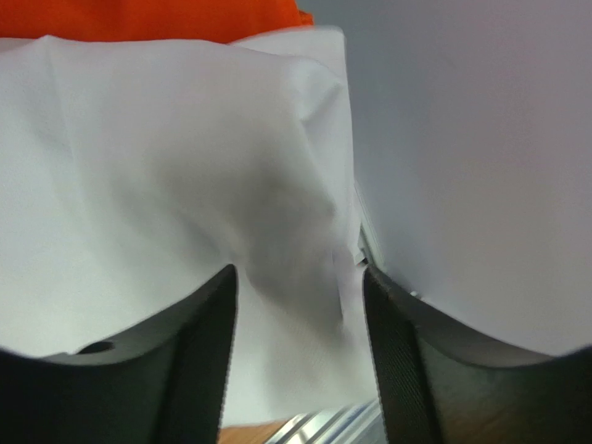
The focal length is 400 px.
Please estimate how far the white shirt at (100, 185) lies ahead of the gripper tips along its pointing axis. Tell me briefly.
=> Roughly 3.4cm.
What lateral correction lines the TCP up with the white shirt at (100, 185)? Tell me briefly.
=> It's 8.5cm left.
